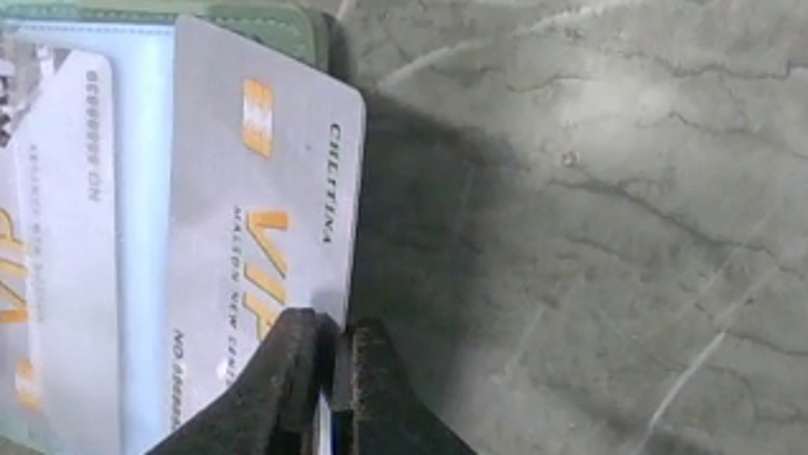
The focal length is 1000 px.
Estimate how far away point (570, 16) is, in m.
0.14
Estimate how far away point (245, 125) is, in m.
0.17
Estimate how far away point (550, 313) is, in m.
0.15
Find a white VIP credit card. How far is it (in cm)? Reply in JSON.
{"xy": [16, 108], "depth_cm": 20.5}
